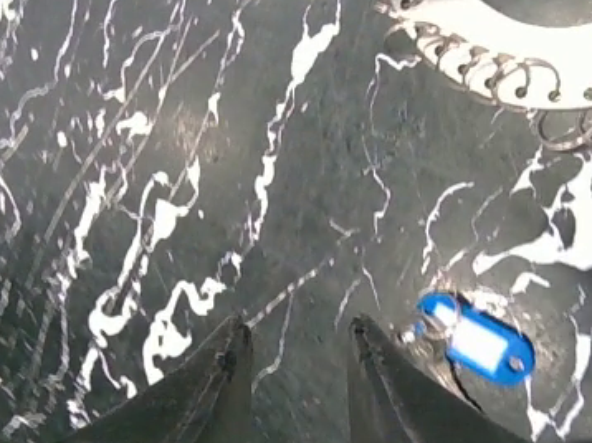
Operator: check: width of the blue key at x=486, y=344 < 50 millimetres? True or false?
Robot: True
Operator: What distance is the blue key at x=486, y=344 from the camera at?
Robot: Somewhere near 24.4 centimetres.
